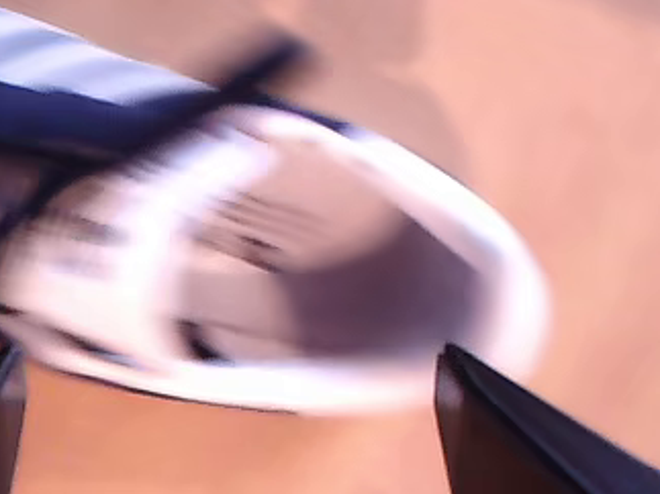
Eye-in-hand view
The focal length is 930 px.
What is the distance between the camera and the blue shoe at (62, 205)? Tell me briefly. 21.1cm or so.
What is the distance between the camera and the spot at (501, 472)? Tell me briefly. 11.4cm or so.
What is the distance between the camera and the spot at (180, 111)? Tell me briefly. 22.7cm or so.
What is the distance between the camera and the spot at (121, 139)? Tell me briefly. 21.8cm or so.
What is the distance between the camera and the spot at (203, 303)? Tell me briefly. 28.5cm or so.
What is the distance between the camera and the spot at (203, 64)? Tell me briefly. 30.7cm or so.
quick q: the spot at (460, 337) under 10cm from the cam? Nope
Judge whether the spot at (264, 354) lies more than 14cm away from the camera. Yep
